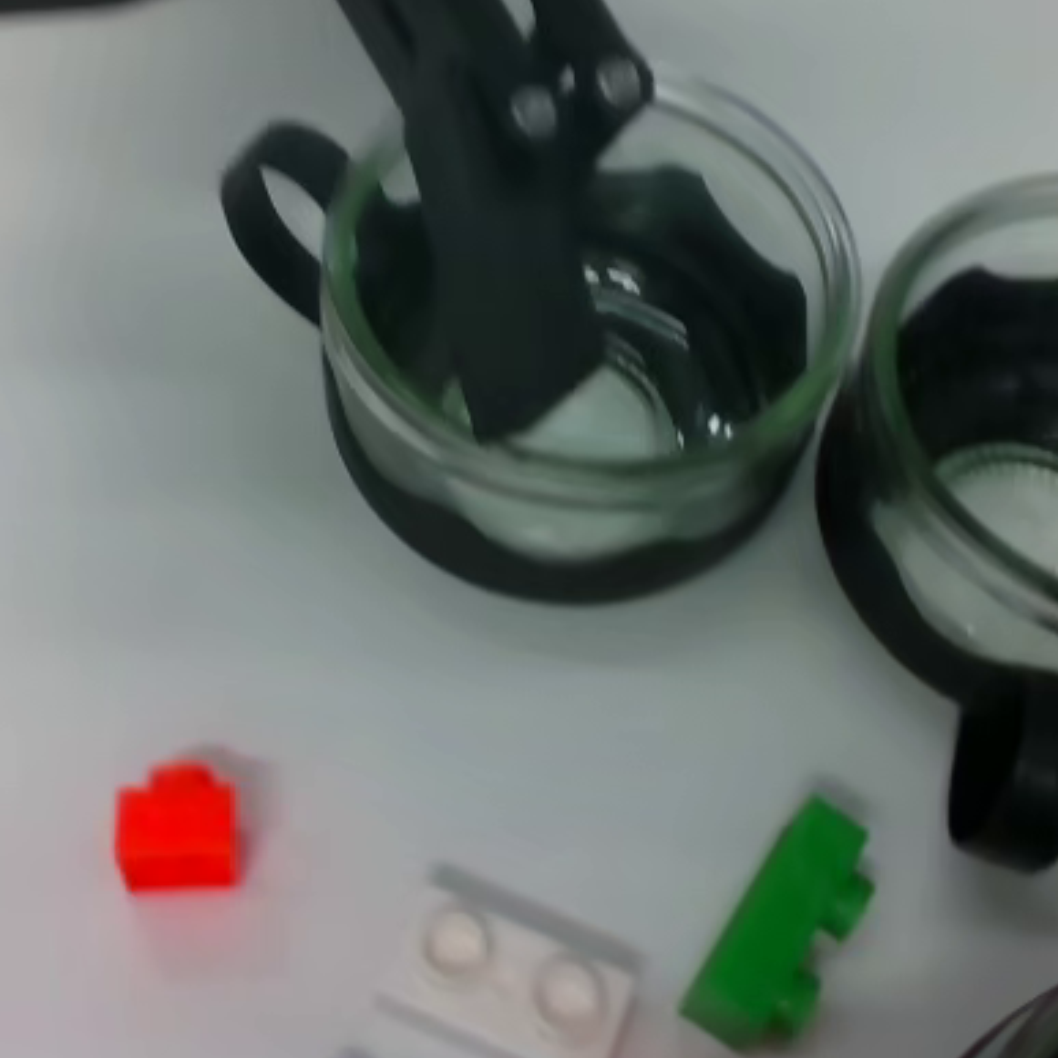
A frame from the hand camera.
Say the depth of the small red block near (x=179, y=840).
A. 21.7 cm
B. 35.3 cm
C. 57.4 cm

A. 21.7 cm

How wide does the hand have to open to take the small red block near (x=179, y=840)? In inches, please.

0.6 in

